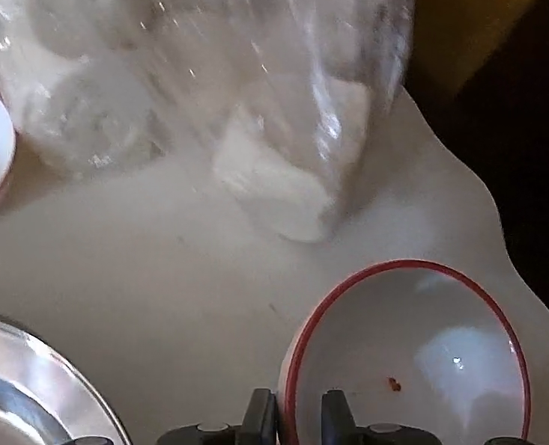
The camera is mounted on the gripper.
**Question:** Can you tell me whether point (192, 71) or point (438, 160) is closer to the camera?
**Answer:** Point (192, 71).

**Question:** how far away is point (246, 321) from the camera in this shot
**Answer:** 26.2 cm.

**Question:** From the camera, how far is point (259, 42)?
**Answer:** 19.9 cm.

**Question:** Tell me the distance from the camera to point (234, 321).
**Answer:** 26.0 cm.

**Question:** What distance separates point (438, 160) from point (259, 42)?
**Answer:** 18.4 cm.

**Question:** I'd like to know the distance between point (234, 321) and point (246, 321).
**Answer:** 0.6 cm.

**Question:** For this image, is point (148, 48) less than 50 cm away from the camera? Return a boolean.
**Answer:** True

